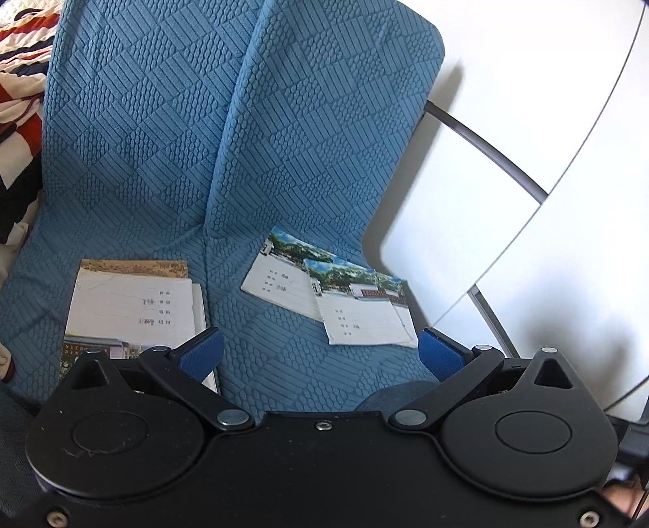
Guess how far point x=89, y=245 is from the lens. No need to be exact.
The depth is 40 centimetres.

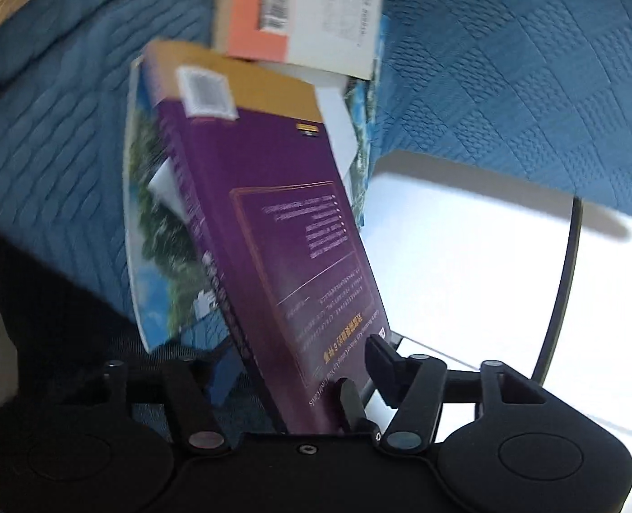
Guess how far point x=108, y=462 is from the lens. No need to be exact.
The depth is 4 centimetres.

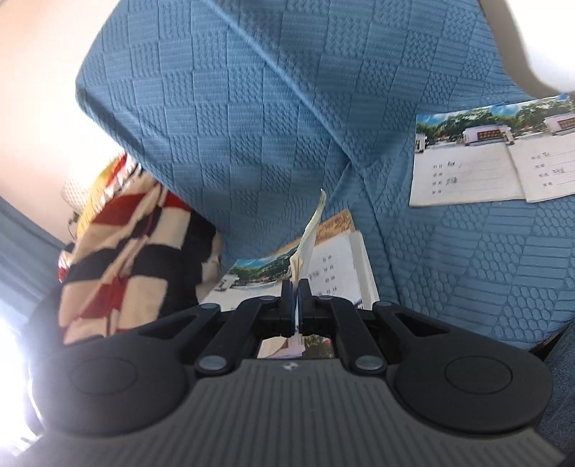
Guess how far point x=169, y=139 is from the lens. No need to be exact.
The depth is 47 centimetres.

